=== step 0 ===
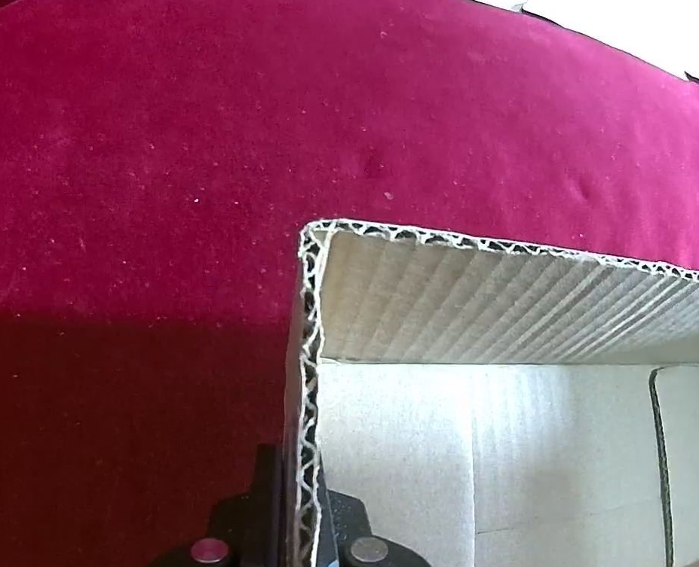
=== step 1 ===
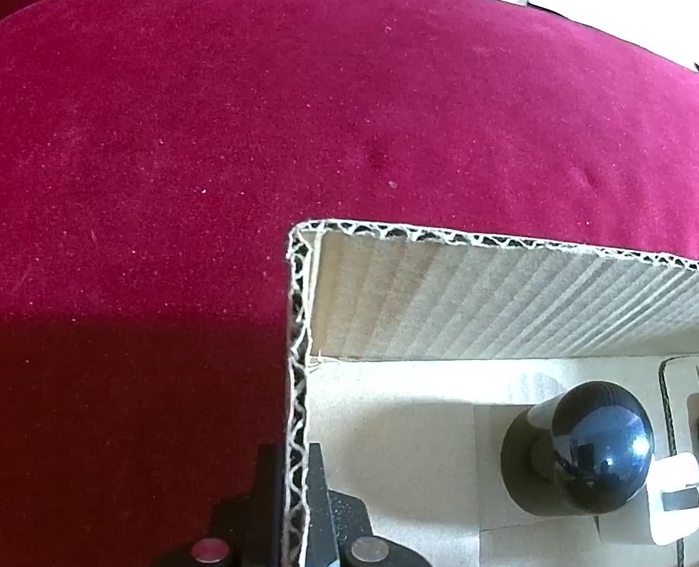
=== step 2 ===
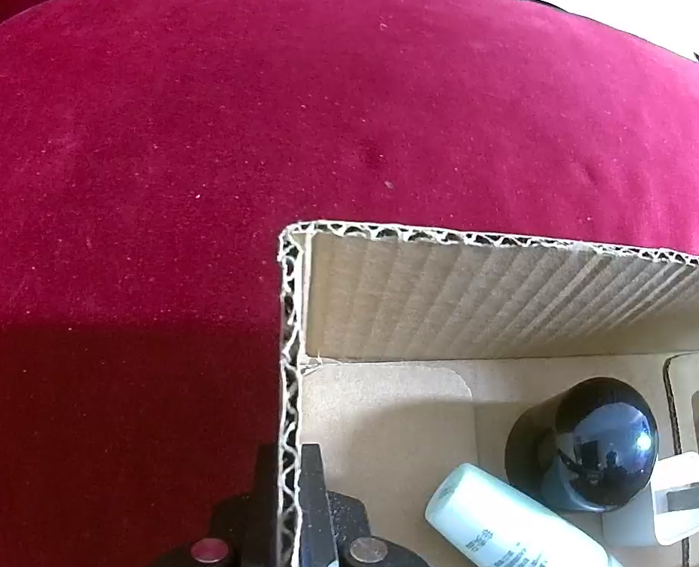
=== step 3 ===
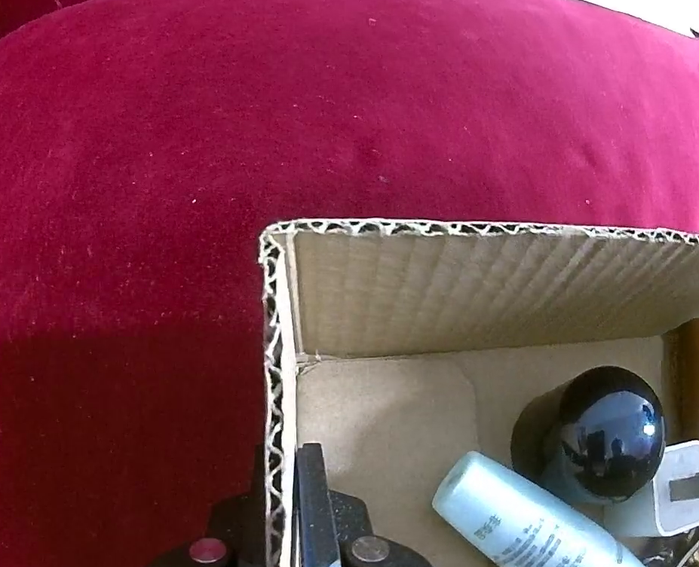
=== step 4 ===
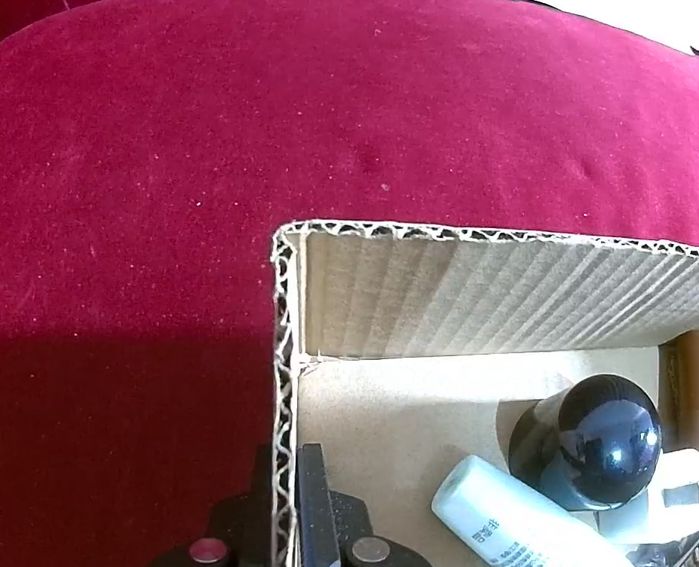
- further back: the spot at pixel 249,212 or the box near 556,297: the spot at pixel 249,212
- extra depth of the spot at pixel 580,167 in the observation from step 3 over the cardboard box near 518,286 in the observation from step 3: 65 millimetres
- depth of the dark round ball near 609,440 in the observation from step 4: 104 millimetres
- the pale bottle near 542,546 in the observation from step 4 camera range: 104 millimetres
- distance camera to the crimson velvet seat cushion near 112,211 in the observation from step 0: 164 millimetres
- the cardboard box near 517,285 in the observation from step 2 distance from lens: 125 millimetres
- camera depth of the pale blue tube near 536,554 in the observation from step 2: 112 millimetres
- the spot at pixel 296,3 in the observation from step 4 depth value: 262 millimetres
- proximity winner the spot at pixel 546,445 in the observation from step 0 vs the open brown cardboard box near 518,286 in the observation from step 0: the open brown cardboard box near 518,286 in the observation from step 0
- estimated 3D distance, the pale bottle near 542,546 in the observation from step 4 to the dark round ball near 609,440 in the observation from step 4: 34 millimetres
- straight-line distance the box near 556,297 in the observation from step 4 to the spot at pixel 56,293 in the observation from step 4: 182 millimetres
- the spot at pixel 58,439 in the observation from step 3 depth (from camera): 135 millimetres
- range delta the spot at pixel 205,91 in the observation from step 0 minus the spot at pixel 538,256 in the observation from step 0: 90 millimetres
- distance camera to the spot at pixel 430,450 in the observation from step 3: 142 millimetres
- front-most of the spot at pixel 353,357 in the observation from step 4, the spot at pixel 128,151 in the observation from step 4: the spot at pixel 353,357 in the observation from step 4
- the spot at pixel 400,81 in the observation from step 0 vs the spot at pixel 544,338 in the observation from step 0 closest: the spot at pixel 544,338 in the observation from step 0
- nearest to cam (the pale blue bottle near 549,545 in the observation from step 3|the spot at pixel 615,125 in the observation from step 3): the pale blue bottle near 549,545 in the observation from step 3
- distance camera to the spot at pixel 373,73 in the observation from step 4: 229 millimetres
